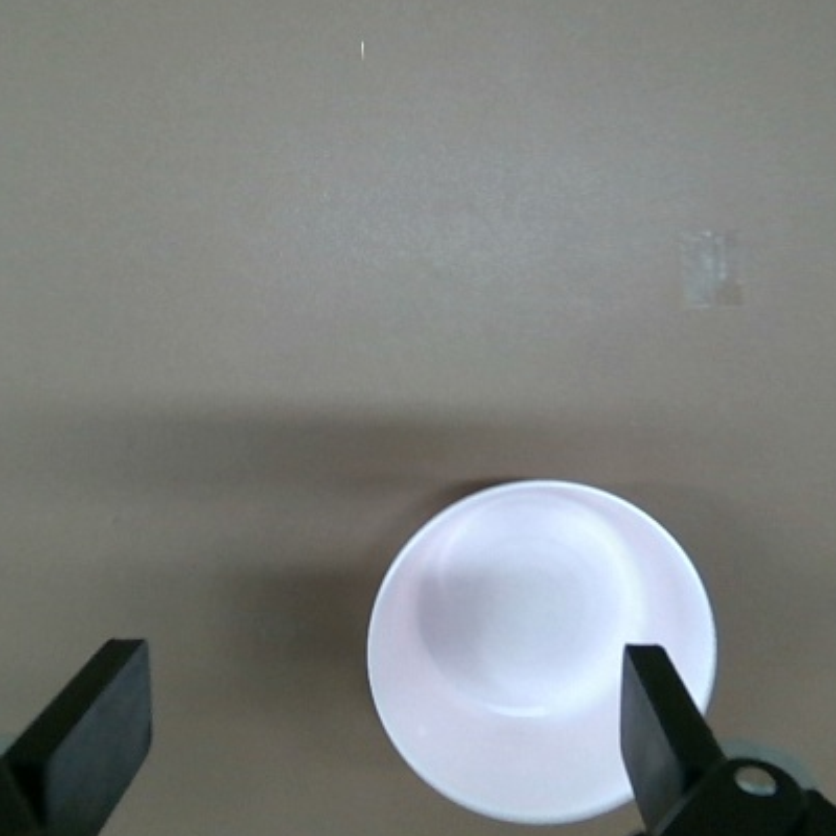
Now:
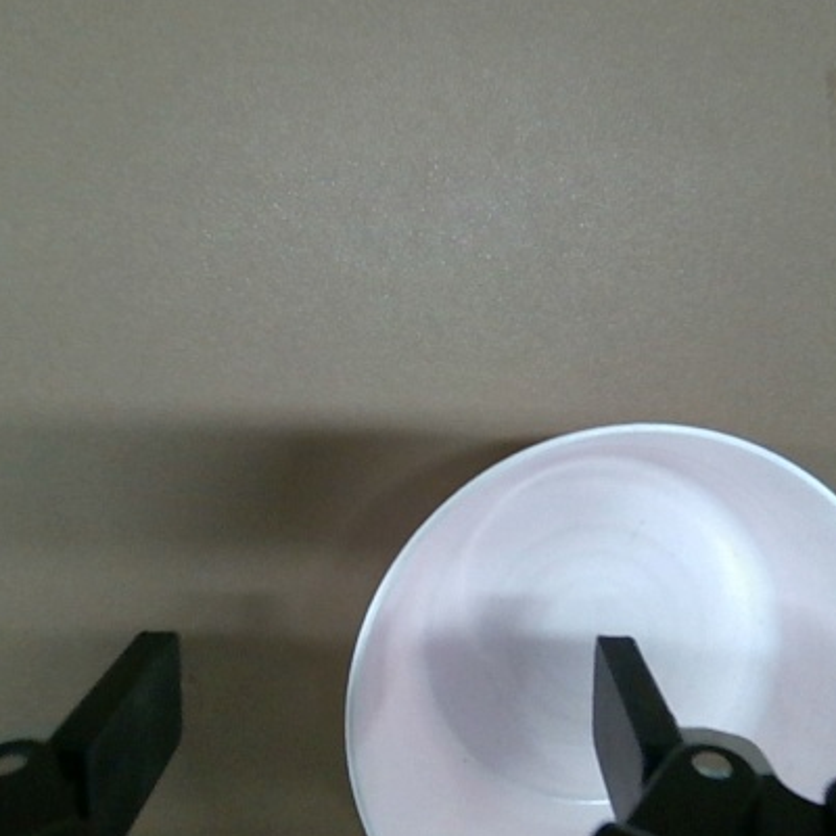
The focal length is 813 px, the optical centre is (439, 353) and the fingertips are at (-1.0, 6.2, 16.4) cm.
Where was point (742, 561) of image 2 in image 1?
[625, 561]
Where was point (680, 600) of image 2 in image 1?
[583, 582]
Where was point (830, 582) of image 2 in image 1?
[673, 583]
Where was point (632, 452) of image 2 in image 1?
[555, 492]
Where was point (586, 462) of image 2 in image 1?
[525, 495]
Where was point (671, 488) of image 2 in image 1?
[579, 512]
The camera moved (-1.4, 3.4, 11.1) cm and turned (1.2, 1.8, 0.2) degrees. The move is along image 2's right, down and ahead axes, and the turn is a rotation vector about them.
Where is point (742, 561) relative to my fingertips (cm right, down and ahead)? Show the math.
Match in image 1: (625, 561)
Lens distortion: small
Without the rotation = (625, 561) rotated by (-1.2, -1.8, -0.2) degrees = (600, 577)
Disparity in x = 600 - 742 = -142 px
Pixels from centre = 600 - 439 = 161 px
Depth = (focal length * move right - pixels from centre * move ahead) / disparity = (813 * (-1.4) - 161 * 11.1) / (-142) = (-1138.2 - 1787.1) / (-142) = -2925.3 / (-142) = 20.6 cm
Right of the camera = (x - centre x) * depth / focal length = (742 - 439) * 20.6 / 813 = 7.7 cm
Down from the camera = (y - centre y) * depth / focal length = (561 - 353) * 20.6 / 813 = 5.3 cm
From the fingertips = (right, down, depth) - fingertips = (7.7, 5.3, 20.6) - (-1.0, 6.2, 16.4) = (8.7, -0.9, 4.2) cm
Between the fingers? no
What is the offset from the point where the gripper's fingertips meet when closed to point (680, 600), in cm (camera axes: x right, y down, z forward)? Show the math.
Match in image 1: (583, 582)
Lens distortion: small
Without the rotation = (583, 582) rotated by (-1.2, -1.8, -0.2) degrees = (558, 599)
Disparity in x = 558 - 680 = -122 px
Pixels from centre = 558 - 439 = 119 px
Depth = (focal length * move right - pixels from centre * move ahead) / disparity = (813 * (-1.4) - 119 * 11.1) / (-122) = (-1138.2 - 1320.9) / (-122) = -2459.1 / (-122) = 20.2 cm
Right of the camera = (x - centre x) * depth / focal length = (680 - 439) * 20.2 / 813 = 6.0 cm
Down from the camera = (y - centre y) * depth / focal length = (600 - 353) * 20.2 / 813 = 6.1 cm
From the fingertips = (right, down, depth) - fingertips = (6.0, 6.1, 20.2) - (-1.0, 6.2, 16.4) = (7.0, -0.1, 3.8) cm
Between the fingers? no
